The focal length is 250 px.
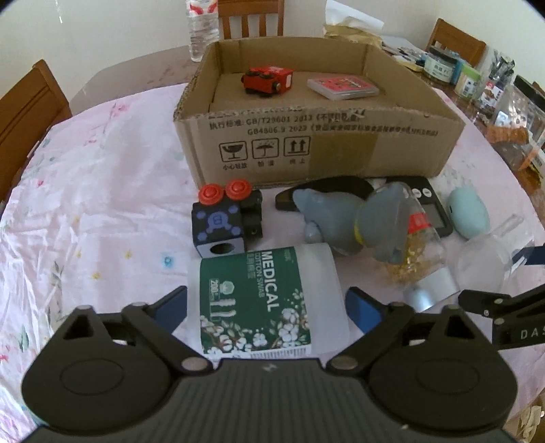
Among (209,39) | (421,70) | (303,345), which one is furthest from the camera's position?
(421,70)

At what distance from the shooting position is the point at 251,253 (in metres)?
0.138

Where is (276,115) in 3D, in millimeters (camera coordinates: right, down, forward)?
(4, -76, 156)

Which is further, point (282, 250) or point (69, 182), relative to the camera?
point (69, 182)

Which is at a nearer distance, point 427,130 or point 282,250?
point 282,250

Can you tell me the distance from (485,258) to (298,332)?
7.94 inches

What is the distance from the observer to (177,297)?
0.119 meters

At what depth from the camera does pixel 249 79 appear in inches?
10.73

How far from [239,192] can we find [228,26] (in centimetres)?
113.7

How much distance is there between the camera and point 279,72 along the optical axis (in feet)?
0.879

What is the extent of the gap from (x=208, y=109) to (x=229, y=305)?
8.72 inches

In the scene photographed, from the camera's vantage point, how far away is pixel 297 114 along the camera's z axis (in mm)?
157

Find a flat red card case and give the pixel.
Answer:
(342, 88)

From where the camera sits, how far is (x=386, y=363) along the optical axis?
0.182ft

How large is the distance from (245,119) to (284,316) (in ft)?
0.405

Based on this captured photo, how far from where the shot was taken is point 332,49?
1.014 feet

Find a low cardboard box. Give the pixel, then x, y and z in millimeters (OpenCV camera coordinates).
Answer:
[317,143], at (36, -64, 181)

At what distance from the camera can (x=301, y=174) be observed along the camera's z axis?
0.207 meters

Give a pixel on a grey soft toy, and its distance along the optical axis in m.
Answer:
(344, 218), 0.140 m

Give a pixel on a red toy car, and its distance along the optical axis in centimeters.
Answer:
[267,80], 26.3 centimeters

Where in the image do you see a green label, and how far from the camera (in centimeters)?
(262, 296), 12.5 centimeters

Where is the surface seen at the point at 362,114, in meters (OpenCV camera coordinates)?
(0.066, -0.082, 0.158)
